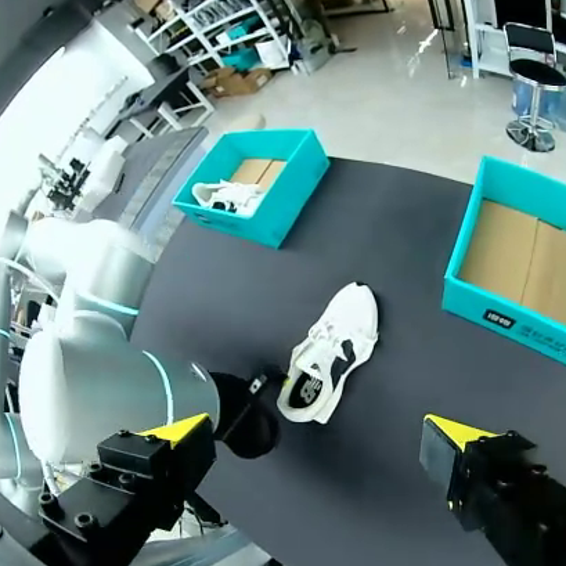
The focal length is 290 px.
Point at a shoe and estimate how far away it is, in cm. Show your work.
Location: (339, 343)
Endpoints: (288, 419), (371, 291)
Span in pixels = sqrt((371 - 288)**2 + (419 - 291)**2) = 153 px
True span ~ 28.2 cm
Depth = focal length * true span / span in pixels = 290 * 28.2 / 153 = 53.5 cm
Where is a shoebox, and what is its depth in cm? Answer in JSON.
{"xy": [277, 159], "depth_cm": 83.6}
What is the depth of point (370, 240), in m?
0.636
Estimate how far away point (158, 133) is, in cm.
320.1
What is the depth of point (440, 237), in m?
0.578
